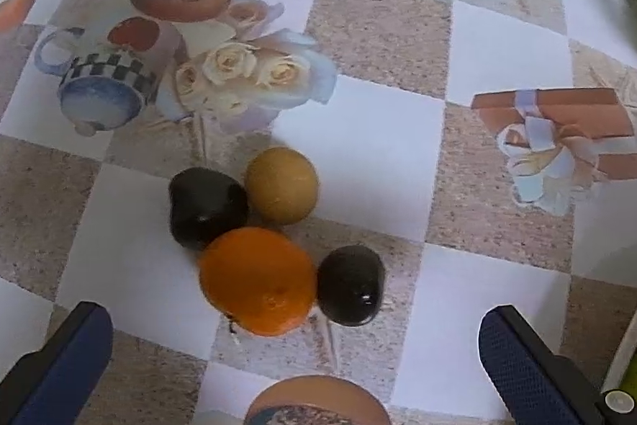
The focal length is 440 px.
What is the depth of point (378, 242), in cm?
15.8
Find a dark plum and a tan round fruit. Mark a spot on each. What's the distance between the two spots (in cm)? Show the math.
Dark plum: at (207, 207), depth ≈ 14.4 cm
Tan round fruit: at (283, 184), depth ≈ 14.7 cm
Gap across the image ≈ 2.6 cm
Depth gap = 14.7 − 14.4 = 0.3 cm
Distance = √(gap across the image² + depth gap²) = √(2.6² + 0.3²) = 2.6 cm
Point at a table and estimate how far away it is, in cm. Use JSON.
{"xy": [386, 29], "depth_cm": 18.9}
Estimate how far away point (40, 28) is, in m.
0.195
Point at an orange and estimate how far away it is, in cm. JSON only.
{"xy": [258, 279], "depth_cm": 12.6}
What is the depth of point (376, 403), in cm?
13.9
